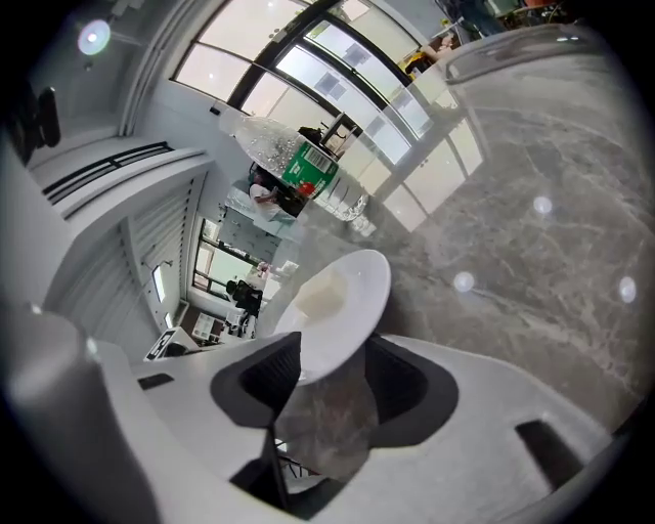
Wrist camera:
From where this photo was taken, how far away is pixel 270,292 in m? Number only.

0.5

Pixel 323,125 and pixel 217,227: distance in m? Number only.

3.6

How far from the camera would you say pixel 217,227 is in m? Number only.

3.6

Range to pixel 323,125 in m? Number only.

2.5

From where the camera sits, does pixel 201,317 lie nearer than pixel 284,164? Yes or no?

no

